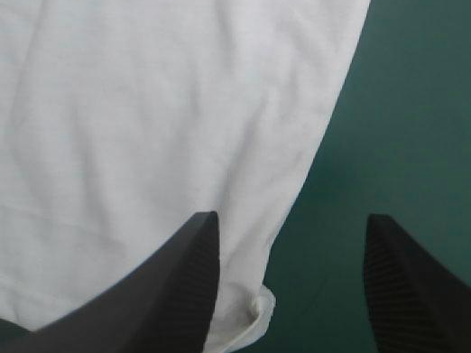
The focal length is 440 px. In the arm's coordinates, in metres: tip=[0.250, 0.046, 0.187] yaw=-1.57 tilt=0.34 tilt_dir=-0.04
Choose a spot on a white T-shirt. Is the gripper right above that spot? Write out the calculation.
White T-shirt: pixel (175, 62)
Where the gripper would land: (286, 187)
Offset right in the picture: about -0.057 m
Offset up in the picture: about 0.062 m
Picture right, in the arm's axes = (cos(yaw), sin(yaw)) = (cos(-1.57), sin(-1.57)) = (0.001, -1.000)
Picture up, in the arm's axes = (-sin(yaw), cos(yaw)) = (1.000, 0.001)
Move = offset right * picture right + offset up * picture up = -0.057 * (0.001, -1.000) + 0.062 * (1.000, 0.001) = (0.062, 0.057) m
Target = tip + move = (0.250, 0.046) + (0.062, 0.057) = (0.312, 0.103) m
Length of the move = sqrt(0.062^2 + 0.057^2) = 0.084 m
Lined up (within 0.02 m)? 0.084 >= 0.02, so no
